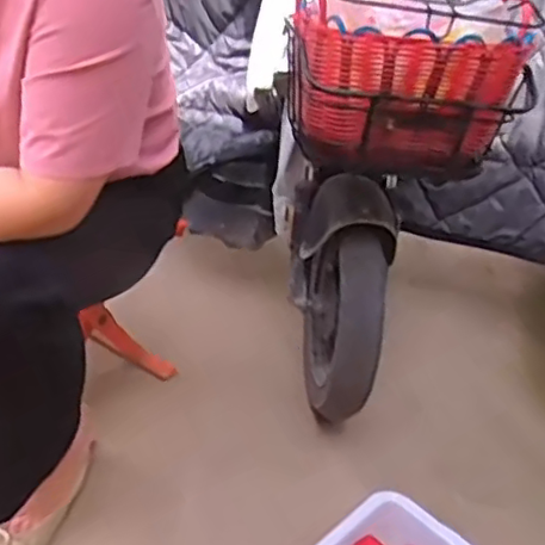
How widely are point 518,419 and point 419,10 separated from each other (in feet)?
2.652

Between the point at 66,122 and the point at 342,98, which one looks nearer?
the point at 66,122

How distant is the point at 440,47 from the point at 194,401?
0.890 meters

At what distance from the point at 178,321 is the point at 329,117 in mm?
666

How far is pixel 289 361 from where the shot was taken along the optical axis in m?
1.470

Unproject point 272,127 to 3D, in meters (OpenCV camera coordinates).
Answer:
(0.000, -0.287, 1.367)

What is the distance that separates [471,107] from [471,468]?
73.7 centimetres

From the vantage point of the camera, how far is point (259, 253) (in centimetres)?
144.3

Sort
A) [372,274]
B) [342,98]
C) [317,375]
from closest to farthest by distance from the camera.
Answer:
[342,98], [372,274], [317,375]

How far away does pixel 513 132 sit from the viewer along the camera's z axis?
1.349m

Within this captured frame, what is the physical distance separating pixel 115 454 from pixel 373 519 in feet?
1.297

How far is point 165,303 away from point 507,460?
0.704 m

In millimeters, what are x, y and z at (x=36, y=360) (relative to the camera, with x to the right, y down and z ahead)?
(-248, 93, 725)

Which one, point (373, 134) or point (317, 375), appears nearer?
point (373, 134)

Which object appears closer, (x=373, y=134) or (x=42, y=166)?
(x=42, y=166)

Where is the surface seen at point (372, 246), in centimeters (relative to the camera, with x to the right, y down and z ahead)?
(15.1, -4.1, 108.3)

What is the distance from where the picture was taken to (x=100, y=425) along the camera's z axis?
1.091 metres

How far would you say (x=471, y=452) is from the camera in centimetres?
134.6

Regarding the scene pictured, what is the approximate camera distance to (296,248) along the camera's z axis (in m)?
1.216

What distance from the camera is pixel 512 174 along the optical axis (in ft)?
4.533

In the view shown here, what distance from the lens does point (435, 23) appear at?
32.30 inches

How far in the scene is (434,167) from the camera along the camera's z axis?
94.2cm

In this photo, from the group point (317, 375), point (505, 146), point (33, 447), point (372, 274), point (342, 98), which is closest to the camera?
point (33, 447)
